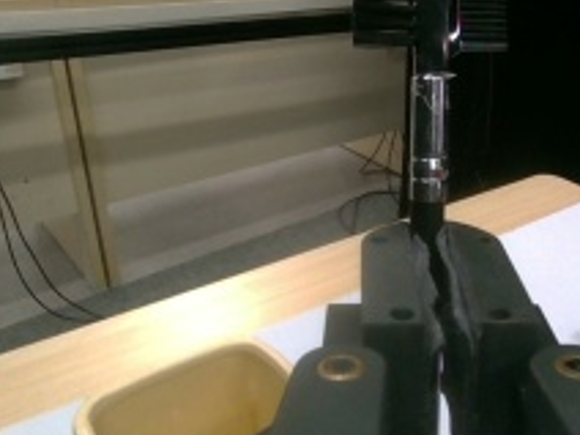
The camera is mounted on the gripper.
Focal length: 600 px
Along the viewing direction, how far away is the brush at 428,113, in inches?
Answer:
roughly 4.0 in
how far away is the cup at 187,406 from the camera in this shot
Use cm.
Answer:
roughly 25.7 cm
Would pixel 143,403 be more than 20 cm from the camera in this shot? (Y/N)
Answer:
Y
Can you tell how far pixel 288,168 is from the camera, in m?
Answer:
roughly 1.990 m
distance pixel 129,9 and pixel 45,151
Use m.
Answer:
roughly 0.457 m
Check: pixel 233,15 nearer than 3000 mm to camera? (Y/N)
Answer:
Y
